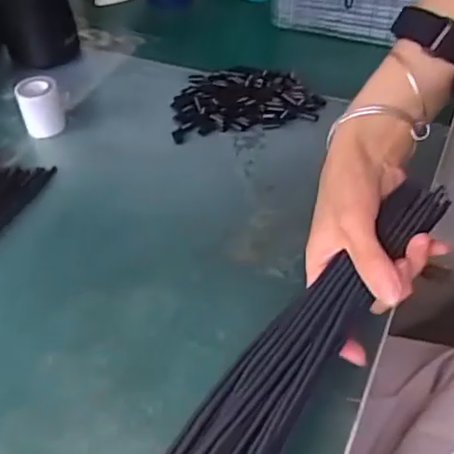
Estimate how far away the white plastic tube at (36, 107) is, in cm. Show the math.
Edge pixels: (31, 76), (51, 138)
Real span ≈ 7.2 cm
Span in pixels = √((51 − 31)² + (138 − 76)²) = 65 px
Focal length ≈ 590 px
Distance from the camera = focal length × real span / span in pixels = 590 × 7.2 / 65 = 65.4 cm
